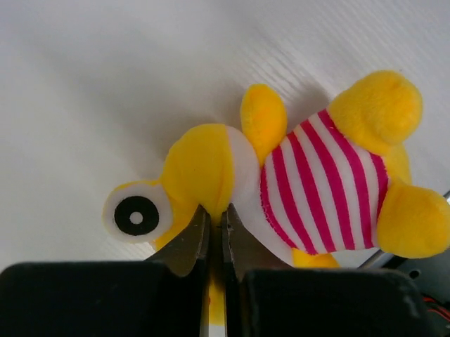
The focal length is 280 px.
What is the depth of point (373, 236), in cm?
15.7
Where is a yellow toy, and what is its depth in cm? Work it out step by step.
Location: (320, 189)
Opposite edges: (110, 195), (407, 163)
Size in the image = sqrt((407 - 110)^2 + (195 - 163)^2) = 299 px
Actual size ≈ 17.0 cm
Distance = focal length * actual size / size in the image = 280 * 17.0 / 299 = 15.9 cm
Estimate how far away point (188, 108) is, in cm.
20.0
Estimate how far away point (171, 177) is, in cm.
15.0
